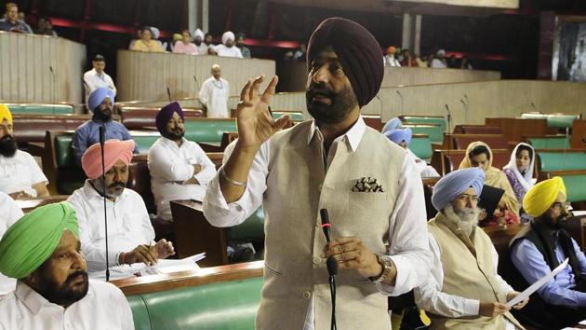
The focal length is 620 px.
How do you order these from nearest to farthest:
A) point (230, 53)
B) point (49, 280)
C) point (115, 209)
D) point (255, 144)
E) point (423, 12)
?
1. point (255, 144)
2. point (49, 280)
3. point (115, 209)
4. point (230, 53)
5. point (423, 12)

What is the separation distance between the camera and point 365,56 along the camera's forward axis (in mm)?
1108

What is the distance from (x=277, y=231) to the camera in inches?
45.1

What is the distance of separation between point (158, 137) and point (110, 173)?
8.59 feet

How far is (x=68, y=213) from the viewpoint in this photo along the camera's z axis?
65.1 inches

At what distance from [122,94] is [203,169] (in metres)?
6.62

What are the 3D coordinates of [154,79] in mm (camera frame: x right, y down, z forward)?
(-2317, -1428, 10328)

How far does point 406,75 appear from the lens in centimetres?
1340

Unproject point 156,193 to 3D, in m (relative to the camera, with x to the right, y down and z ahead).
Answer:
(-0.95, 0.20, 4.29)

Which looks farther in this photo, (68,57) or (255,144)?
(68,57)

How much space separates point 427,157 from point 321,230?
20.4ft

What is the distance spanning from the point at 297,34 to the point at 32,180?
38.9 ft

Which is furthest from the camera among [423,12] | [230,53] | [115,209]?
[423,12]

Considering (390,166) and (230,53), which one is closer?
(390,166)

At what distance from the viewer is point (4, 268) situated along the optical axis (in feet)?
5.19

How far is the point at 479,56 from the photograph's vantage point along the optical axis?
53.2 feet

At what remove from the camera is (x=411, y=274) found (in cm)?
111

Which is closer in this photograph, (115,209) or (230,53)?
(115,209)

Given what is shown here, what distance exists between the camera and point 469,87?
44.5 ft

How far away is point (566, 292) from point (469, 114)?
11.2 metres

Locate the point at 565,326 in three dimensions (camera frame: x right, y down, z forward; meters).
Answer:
(1.32, 0.79, 3.00)

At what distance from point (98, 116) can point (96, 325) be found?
3683 mm

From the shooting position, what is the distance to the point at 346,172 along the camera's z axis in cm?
112
